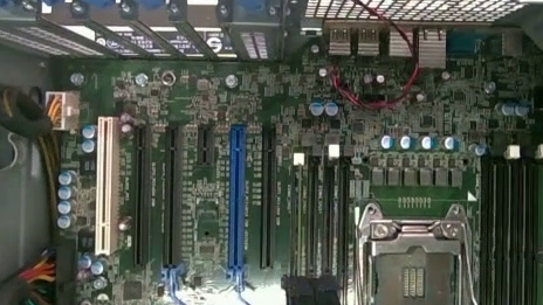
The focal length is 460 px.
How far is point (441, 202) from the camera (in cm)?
30.7
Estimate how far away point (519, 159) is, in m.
0.30
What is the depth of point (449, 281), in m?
0.30
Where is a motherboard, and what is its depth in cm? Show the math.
Location: (218, 179)
Endpoints: (58, 218), (535, 183)
Apparent size = √((535 - 58)² + (218 - 183)²) = 478 px
Actual size ≈ 31.2 cm
Depth = focal length · actual size / apparent size = 460 · 31.2 / 478 = 30.0 cm
